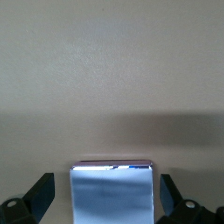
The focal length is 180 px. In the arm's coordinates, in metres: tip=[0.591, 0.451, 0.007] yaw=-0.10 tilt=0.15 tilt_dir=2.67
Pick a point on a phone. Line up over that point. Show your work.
Phone: at (111, 193)
Spot straight below the gripper: (109, 178)
Offset right in the picture ≈ 0.003 m
Offset up in the picture ≈ -0.012 m
Picture right, in the arm's axes = (cos(yaw), sin(yaw)) = (cos(-0.10), sin(-0.10)) = (0.995, -0.100)
Picture up, in the arm's axes = (-sin(yaw), cos(yaw)) = (0.100, 0.995)
Move = offset right · picture right + offset up · picture up = 0.003 · (0.995, -0.100) + (-0.012) · (0.100, 0.995) = (0.002, -0.012) m
Target = tip + move = (0.591, 0.451) + (0.002, -0.012) = (0.593, 0.439) m
Length of the move = √(0.002² + (-0.012)²) = 0.012 m
Lined up before moving (within 0.02 m)? 0.012 < 0.02, so yes
